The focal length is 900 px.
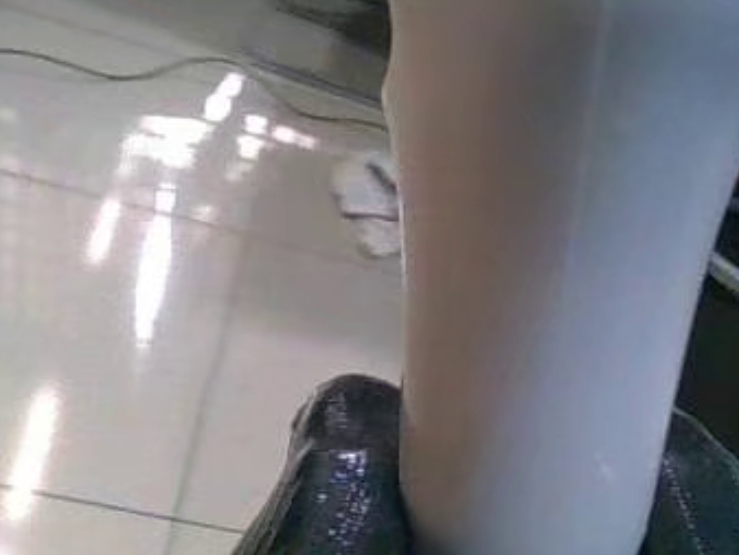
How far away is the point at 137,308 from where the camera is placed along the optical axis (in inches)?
42.95

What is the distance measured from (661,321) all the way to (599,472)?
1.1cm

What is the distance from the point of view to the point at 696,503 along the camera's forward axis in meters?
0.067

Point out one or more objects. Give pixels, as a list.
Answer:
- white grip (595, 257)

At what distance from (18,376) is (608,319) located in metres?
0.988

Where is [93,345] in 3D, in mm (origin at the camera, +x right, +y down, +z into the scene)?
(-310, 79, 1024)

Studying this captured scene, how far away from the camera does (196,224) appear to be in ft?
4.132

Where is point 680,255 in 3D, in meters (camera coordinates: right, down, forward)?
(0.021, -0.001, 0.060)

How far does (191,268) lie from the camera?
118.1 cm

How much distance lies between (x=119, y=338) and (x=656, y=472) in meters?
1.023

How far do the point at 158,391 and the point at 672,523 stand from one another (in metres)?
0.969

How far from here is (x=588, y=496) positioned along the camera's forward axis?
62 mm

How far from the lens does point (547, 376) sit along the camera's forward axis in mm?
59

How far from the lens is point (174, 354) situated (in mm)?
1045

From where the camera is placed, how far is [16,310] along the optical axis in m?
1.036
